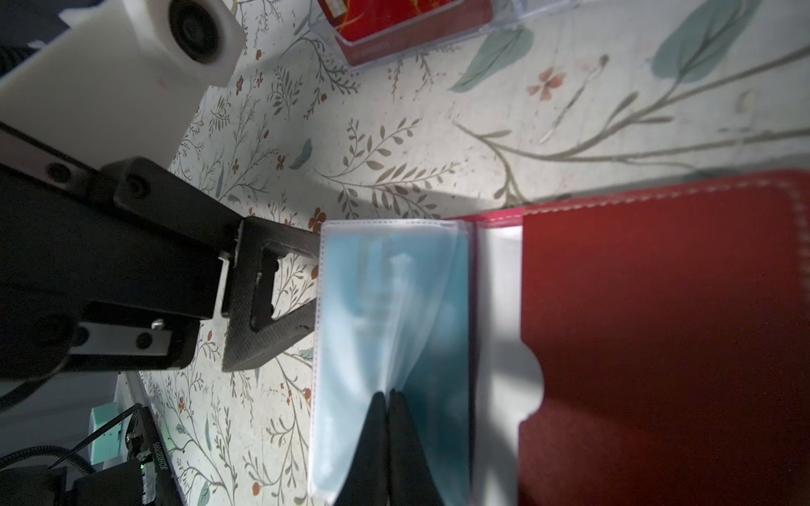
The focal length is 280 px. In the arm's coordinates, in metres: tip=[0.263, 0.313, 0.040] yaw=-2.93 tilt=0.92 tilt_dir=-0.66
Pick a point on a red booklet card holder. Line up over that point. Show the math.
Red booklet card holder: at (657, 328)
Spot straight below the gripper: (432, 389)
Error right in the picture ≈ 0.071 m
Error up in the picture ≈ 0.026 m
Picture right, in the arm's axes = (cos(yaw), sin(yaw)) = (cos(-2.93), sin(-2.93)) = (-0.978, -0.210)
Picture up, in the arm's axes = (-sin(yaw), cos(yaw)) = (0.210, -0.978)
Move = error right × picture right + error up × picture up = 0.071 × (-0.978, -0.210) + 0.026 × (0.210, -0.978) = (-0.064, -0.040) m
Target = tip + move = (0.263, 0.313) + (-0.064, -0.040) = (0.199, 0.273) m
Length of the move = √((-0.064)² + (-0.040)²) = 0.075 m
Lined up before the move (within 0.02 m)? 0.075 ≥ 0.02, so no
